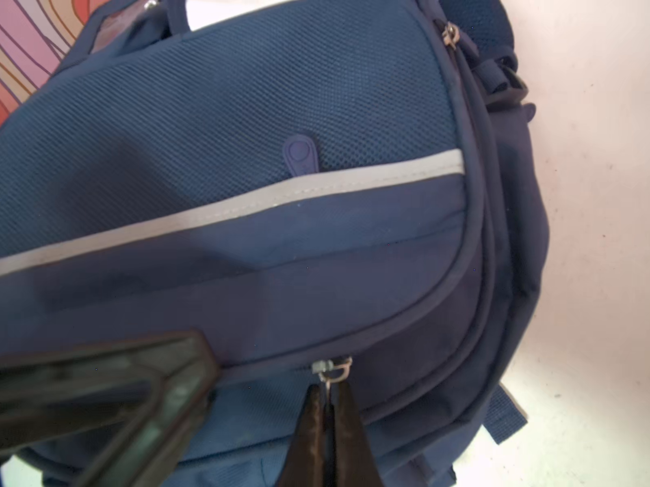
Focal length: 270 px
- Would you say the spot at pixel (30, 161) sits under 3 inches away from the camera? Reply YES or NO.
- NO.
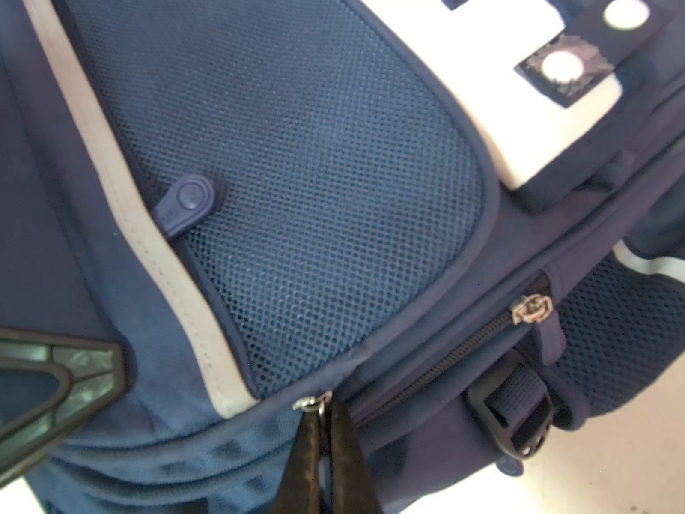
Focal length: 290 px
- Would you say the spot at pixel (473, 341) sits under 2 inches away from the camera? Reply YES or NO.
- NO.
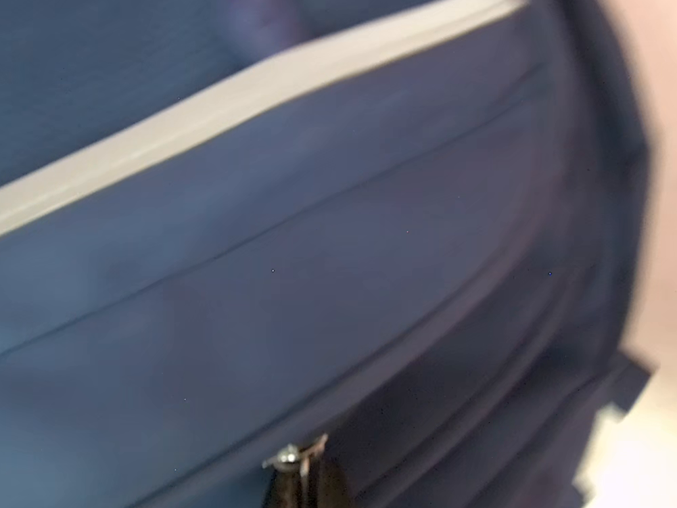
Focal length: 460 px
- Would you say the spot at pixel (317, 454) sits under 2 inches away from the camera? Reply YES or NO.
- NO.
